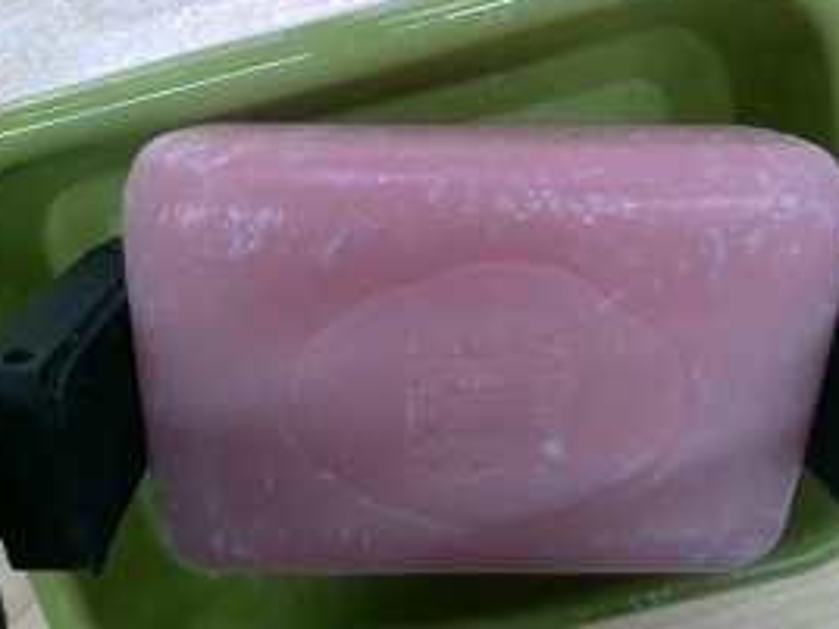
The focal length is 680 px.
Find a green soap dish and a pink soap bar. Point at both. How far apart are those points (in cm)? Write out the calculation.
Green soap dish: at (693, 23), depth ≈ 9.7 cm
Pink soap bar: at (486, 323), depth ≈ 6.4 cm
Difference in the image plane ≈ 5.2 cm
Depth difference = 9.7 - 6.4 = 3.3 cm
Distance = sqrt(difference in the image plane^2 + depth difference^2) = sqrt(5.2^2 + 3.3^2) = 6.2 cm
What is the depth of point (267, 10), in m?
0.12
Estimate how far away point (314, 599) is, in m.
0.11
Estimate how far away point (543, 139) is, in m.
0.07
